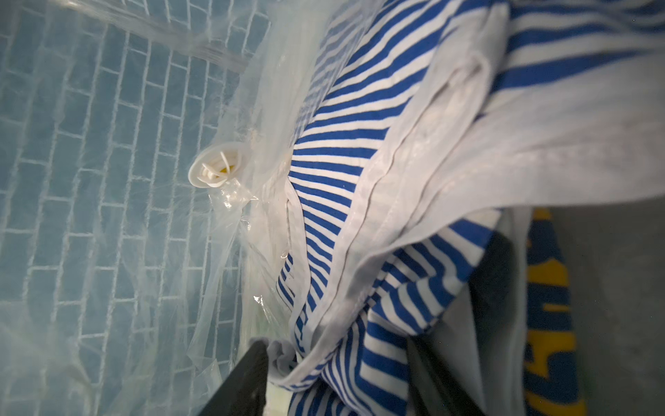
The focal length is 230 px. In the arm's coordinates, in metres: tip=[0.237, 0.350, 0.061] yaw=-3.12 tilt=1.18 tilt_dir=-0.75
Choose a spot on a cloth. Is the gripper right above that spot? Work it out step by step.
Cloth: pixel (391, 129)
Going straight down, the gripper lands at: (348, 344)
Error right in the image ≈ 0.030 m
Error up in the image ≈ 0.079 m
Image right, in the arm's axes = (cos(yaw), sin(yaw)) = (cos(-3.12), sin(-3.12)) = (-1.000, -0.022)
Image up, in the arm's axes = (-sin(yaw), cos(yaw)) = (0.022, -1.000)
Move = error right · image right + error up · image up = 0.030 · (-1.000, -0.022) + 0.079 · (0.022, -1.000) = (-0.028, -0.080) m
New position = tip + move = (0.237, 0.350) + (-0.028, -0.080) = (0.209, 0.270) m
Distance to move = √((-0.028)² + (-0.080)²) = 0.085 m
Lined up (within 0.02 m)? 0.085 ≥ 0.02, so no
